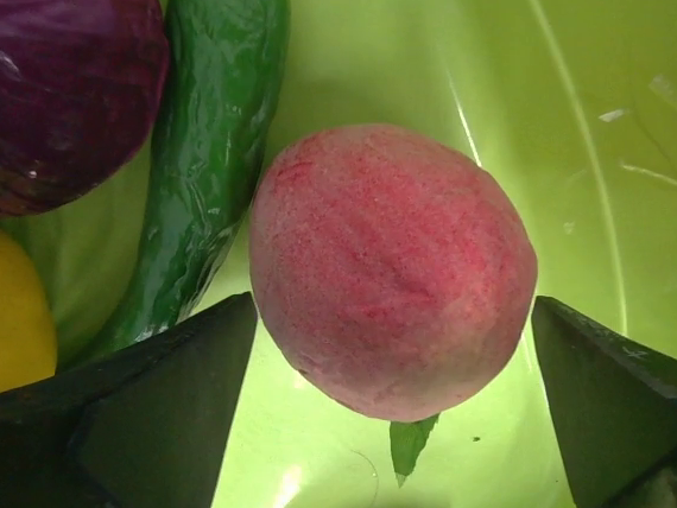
If the pink peach at 392,260 stays put, which way does the green tub at 606,129 go to reach it, right or left?
left
Take the green tub at 606,129 as the reference point: in the frame, is the pink peach at 392,260 up or down from it?
down
